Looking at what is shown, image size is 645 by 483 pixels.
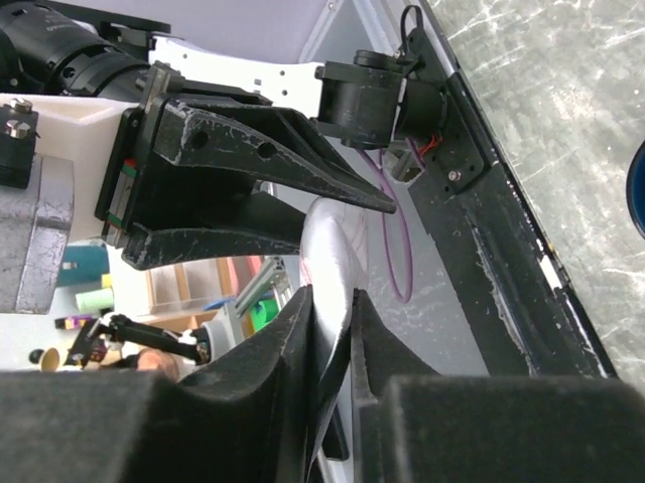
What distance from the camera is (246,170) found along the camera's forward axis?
0.627 ft

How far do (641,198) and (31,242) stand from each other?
11.63 inches

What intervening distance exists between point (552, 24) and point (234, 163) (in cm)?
33.7

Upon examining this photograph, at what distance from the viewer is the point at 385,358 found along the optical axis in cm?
8.3

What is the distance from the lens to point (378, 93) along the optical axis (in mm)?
394

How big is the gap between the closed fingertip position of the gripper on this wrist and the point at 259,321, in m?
0.85

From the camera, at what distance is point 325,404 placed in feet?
0.37

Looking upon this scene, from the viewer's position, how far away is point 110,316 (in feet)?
3.65

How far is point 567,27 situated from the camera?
0.35 meters

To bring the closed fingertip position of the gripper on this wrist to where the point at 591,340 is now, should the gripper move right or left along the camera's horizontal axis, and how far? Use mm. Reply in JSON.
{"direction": "right", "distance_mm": 224}

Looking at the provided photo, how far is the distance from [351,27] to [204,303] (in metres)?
2.18

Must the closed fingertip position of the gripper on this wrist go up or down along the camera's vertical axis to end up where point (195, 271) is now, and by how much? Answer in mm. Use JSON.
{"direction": "down", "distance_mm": 155}

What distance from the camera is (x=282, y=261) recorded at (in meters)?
0.86

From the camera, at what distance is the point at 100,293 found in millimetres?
2617

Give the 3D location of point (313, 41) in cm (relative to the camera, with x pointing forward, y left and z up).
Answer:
(72.2, 1.3, 33.1)

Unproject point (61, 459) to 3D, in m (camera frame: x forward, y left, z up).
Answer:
(0.031, 0.018, -0.015)

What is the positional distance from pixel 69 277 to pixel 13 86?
2818 millimetres

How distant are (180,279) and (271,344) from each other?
2593mm

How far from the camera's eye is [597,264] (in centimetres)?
34.7

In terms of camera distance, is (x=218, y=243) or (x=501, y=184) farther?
(x=501, y=184)

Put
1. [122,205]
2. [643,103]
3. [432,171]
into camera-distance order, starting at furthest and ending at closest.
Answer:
[432,171], [643,103], [122,205]

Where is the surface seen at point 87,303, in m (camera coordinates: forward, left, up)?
(2.615, 1.359, -0.359)

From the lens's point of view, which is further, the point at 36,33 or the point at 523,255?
the point at 523,255

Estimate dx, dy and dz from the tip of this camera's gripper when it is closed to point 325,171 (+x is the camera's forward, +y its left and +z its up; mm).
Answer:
(66, 2, 52)

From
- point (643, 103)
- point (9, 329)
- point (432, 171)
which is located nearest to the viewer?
point (643, 103)

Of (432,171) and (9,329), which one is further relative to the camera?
(9,329)

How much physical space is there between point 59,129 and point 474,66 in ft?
1.33
